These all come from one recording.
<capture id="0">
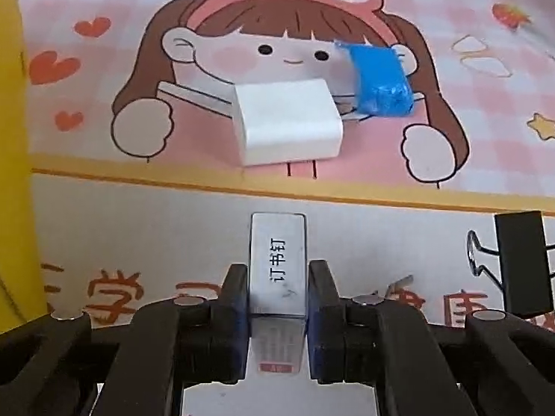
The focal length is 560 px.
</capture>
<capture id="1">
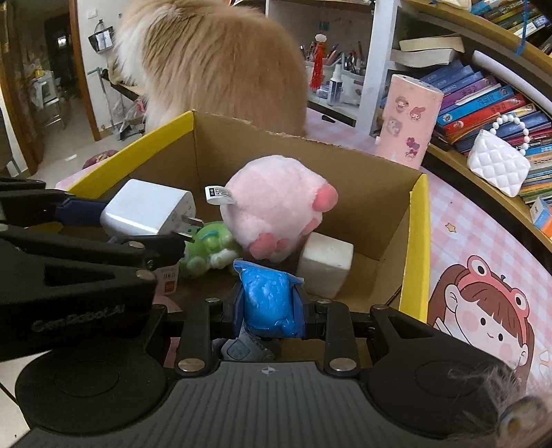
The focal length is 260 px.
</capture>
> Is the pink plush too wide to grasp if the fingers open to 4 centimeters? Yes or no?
yes
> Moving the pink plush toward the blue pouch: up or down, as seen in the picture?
down
